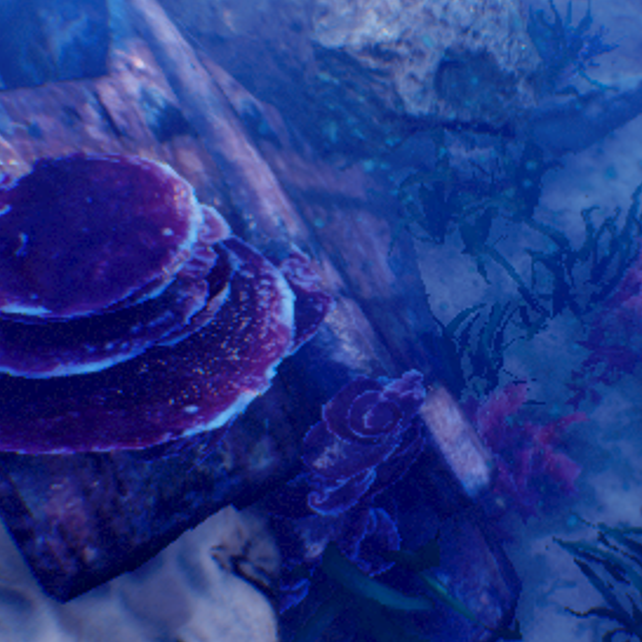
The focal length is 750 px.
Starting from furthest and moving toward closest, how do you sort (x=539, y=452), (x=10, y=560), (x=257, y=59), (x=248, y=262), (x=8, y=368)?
(x=257, y=59), (x=539, y=452), (x=248, y=262), (x=10, y=560), (x=8, y=368)

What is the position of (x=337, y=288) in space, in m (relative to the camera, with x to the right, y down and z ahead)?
(0.16, -0.24, 5.65)

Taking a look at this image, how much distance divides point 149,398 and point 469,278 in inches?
173

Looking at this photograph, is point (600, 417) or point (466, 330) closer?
point (600, 417)

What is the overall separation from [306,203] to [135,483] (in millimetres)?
2932

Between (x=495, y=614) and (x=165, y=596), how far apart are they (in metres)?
2.30

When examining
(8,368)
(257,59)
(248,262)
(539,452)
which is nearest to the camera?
(8,368)

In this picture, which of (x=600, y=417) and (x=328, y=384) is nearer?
(x=328, y=384)

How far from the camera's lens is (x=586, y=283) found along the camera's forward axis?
23.2ft

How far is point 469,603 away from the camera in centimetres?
501

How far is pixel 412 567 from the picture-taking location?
4.83 m

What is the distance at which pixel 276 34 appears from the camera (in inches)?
265

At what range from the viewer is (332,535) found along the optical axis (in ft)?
16.0

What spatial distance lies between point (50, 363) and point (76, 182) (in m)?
0.91

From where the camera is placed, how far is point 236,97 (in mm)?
6290

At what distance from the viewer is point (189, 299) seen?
3957 millimetres

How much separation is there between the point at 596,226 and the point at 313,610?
479 centimetres

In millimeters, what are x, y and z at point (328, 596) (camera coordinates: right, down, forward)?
(76, 1702, 4699)

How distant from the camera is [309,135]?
686 centimetres

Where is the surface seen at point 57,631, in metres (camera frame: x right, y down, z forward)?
(-1.11, 1.37, 3.60)

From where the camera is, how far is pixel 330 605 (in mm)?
4679

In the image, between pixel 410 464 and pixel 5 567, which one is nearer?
pixel 5 567

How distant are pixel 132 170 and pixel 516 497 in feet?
12.3
